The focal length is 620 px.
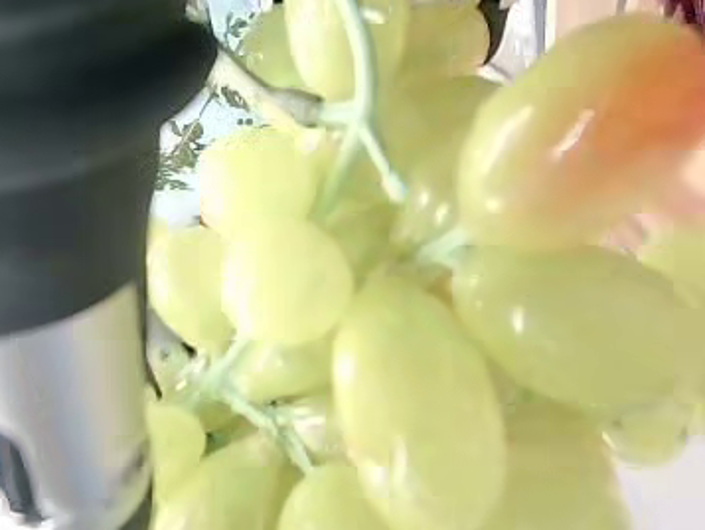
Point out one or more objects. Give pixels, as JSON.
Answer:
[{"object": "grapes", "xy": [482, 301]}]

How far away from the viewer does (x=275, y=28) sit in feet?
0.419

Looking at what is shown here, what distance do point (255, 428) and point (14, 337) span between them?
0.195 feet

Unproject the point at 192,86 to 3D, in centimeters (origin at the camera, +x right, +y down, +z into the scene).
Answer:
(-1.6, -1.8, 5.9)

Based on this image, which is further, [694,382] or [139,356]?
[694,382]

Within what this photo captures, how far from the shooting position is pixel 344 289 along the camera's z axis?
0.331 feet

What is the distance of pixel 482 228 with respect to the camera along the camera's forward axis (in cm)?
9.2

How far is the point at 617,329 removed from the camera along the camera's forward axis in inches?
3.80

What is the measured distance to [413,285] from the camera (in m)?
0.100

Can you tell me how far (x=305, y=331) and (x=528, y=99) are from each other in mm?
48

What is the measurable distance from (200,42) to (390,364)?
0.053m

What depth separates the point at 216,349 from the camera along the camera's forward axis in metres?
0.114

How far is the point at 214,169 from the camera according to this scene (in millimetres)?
110

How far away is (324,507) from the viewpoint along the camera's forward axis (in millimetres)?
99

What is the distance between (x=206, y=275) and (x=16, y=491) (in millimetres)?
50

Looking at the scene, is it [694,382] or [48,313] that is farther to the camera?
[694,382]

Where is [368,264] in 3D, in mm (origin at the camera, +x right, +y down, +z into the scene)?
(2, 0, 104)

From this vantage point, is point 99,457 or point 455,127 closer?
point 99,457
